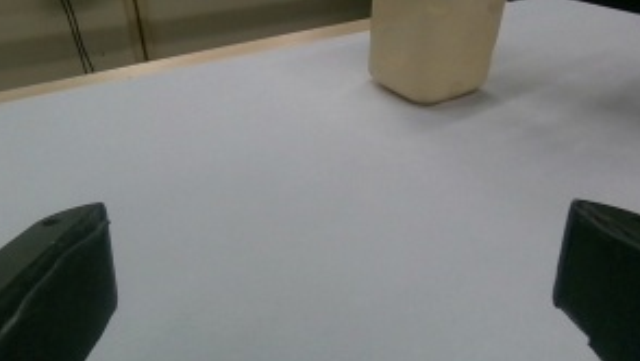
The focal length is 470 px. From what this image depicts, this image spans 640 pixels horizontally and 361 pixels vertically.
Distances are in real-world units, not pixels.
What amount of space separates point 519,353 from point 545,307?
31 mm

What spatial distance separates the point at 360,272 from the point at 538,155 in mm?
169

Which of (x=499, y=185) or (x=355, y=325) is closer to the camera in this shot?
(x=355, y=325)

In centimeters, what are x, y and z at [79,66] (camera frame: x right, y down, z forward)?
(-72.5, -34.4, 137.8)

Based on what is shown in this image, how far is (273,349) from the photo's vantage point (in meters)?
0.19

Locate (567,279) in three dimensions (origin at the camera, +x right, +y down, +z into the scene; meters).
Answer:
(0.048, 0.019, 0.095)

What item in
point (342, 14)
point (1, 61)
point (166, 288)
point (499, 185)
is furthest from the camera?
point (342, 14)

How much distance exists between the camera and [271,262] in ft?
0.78

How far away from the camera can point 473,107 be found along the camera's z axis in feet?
1.26

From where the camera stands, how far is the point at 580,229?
91 mm

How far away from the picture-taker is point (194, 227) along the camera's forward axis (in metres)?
0.26

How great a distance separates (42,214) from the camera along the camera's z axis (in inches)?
10.35

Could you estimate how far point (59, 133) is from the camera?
1.119ft

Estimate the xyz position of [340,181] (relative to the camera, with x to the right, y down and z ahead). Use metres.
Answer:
(0.012, 0.001, 0.297)

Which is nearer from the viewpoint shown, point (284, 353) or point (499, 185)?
point (284, 353)

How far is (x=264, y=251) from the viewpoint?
24.3 centimetres

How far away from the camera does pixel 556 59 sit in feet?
1.57

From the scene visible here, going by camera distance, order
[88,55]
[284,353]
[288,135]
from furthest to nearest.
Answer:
[88,55] > [288,135] > [284,353]

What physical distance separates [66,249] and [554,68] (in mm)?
477

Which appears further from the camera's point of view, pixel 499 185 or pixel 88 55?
pixel 88 55

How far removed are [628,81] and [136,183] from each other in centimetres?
42.3

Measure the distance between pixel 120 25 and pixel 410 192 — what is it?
1.38m

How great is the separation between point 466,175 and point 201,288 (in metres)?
0.18
